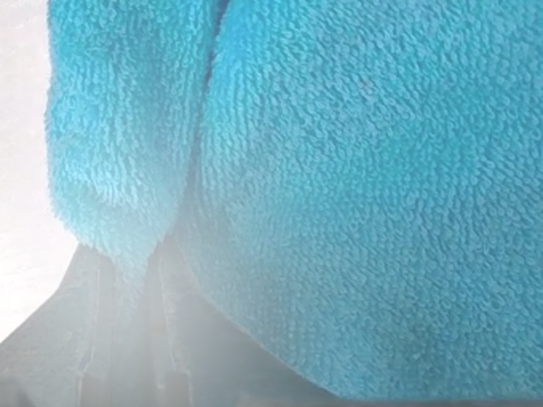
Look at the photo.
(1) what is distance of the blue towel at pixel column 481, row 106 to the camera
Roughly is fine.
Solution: 132 mm or so.
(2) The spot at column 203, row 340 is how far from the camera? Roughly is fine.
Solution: The camera is 89 mm from the spot at column 203, row 340.
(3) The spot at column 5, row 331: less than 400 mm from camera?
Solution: yes
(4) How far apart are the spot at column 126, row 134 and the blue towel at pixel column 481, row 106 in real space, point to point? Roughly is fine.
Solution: Around 64 mm.
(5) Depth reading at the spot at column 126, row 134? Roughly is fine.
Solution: The spot at column 126, row 134 sits about 127 mm away.
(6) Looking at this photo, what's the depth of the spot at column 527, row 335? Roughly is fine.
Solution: Looks like 132 mm.
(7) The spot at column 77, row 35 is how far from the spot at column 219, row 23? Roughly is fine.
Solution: That's roughly 29 mm.
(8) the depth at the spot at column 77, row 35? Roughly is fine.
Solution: Roughly 128 mm from the viewpoint.
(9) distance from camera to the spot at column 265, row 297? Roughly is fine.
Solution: Roughly 141 mm.
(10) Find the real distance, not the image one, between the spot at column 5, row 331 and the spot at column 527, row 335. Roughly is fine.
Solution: It's about 120 mm.
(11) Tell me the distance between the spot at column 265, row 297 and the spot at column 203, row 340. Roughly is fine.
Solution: About 52 mm, straight-line.
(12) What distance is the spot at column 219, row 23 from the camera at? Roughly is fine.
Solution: The spot at column 219, row 23 sits about 138 mm away.
